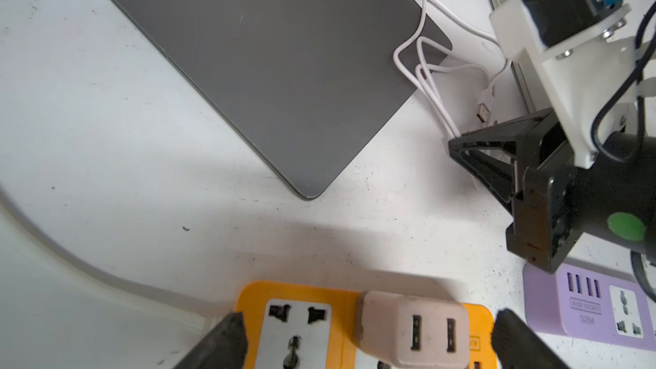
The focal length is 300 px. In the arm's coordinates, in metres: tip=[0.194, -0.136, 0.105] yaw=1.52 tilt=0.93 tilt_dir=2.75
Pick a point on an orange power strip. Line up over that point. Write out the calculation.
Orange power strip: at (297, 295)
Where the gripper would land: (312, 309)
Error right in the picture ≈ -0.008 m
Error up in the picture ≈ 0.006 m
Picture right, in the arm's axes = (cos(yaw), sin(yaw)) = (cos(1.52), sin(1.52)) = (0.051, 0.999)
Picture up, in the arm's axes = (-sin(yaw), cos(yaw)) = (-0.999, 0.051)
Move = error right * picture right + error up * picture up = -0.008 * (0.051, 0.999) + 0.006 * (-0.999, 0.051) = (-0.006, -0.008) m
New position = tip + move = (0.194, -0.136) + (-0.006, -0.008) = (0.188, -0.144) m
Distance to move = sqrt((-0.006)^2 + (-0.008)^2) = 0.010 m
Lined up to begin with (within 0.02 m)? 0.010 < 0.02, so yes
